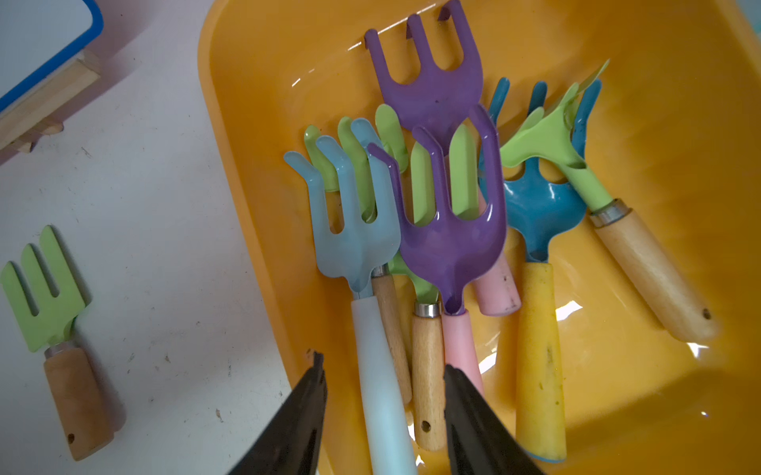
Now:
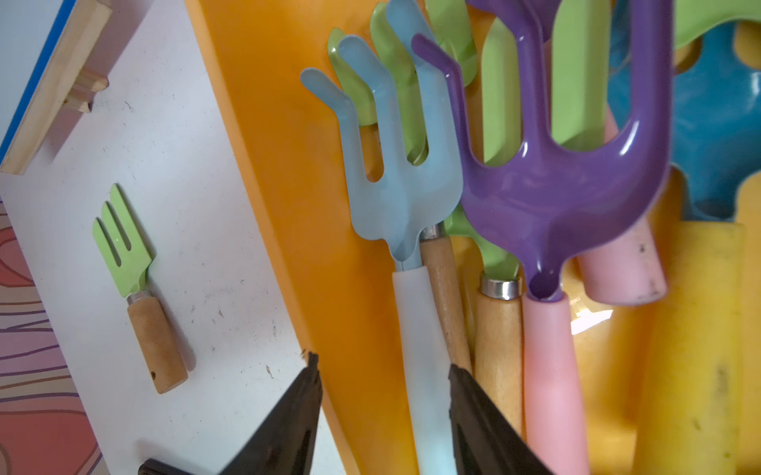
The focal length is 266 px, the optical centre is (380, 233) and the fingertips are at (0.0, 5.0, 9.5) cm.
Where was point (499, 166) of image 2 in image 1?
[423, 226]
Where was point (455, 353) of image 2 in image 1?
[398, 364]
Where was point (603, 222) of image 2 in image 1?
[481, 261]
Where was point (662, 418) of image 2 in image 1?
[525, 387]
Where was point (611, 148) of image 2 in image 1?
[482, 218]
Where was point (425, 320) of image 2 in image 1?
[376, 336]
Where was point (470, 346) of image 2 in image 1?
[408, 358]
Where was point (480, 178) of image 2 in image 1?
[412, 234]
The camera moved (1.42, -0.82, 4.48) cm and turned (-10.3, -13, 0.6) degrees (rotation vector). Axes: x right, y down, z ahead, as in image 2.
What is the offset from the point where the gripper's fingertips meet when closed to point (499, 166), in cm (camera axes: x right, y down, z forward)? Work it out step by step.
Same point in image 1: (423, 226)
Lens distortion: small
Corrected for the turn = (423, 226) rotated by (10.3, 13, -0.6) degrees = (490, 174)
Disparity in x = 490 - 499 = -9 px, too small to triangulate
Depth ≈ 11.0 cm
Right of the camera ≈ 4.9 cm
Down from the camera ≈ -2.6 cm
Offset = (right, down, depth) - fingertips = (4.9, -2.6, 11.0) - (0.0, 5.0, 9.5) = (4.9, -7.6, 1.5) cm
Between the fingers? no
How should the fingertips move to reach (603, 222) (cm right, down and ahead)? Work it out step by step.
Same point in image 1: (481, 261)
Lens distortion: small
Corrected for the turn = (481, 261) rotated by (10.3, 13, -0.6) degrees = (558, 212)
Disparity in x = 558 - 603 = -45 px
Pixels from centre = 558 - 380 = 178 px
Depth = (focal length * move right - pixels from centre * move ahead) / disparity = (266 * 1.42 - 178 * 4.48) / (-45) = (377.72 - 797.44) / (-45) = -419.72 / (-45) = 9.3 cm
Right of the camera = (x - centre x) * depth / focal length = (603 - 380) * 9.3 / 266 = 7.8 cm
Down from the camera = (y - centre y) * depth / focal length = (222 - 233) * 9.3 / 266 = -0.4 cm
Offset = (right, down, depth) - fingertips = (7.8, -0.4, 9.3) - (0.0, 5.0, 9.5) = (7.8, -5.4, -0.2) cm
Between the fingers? no
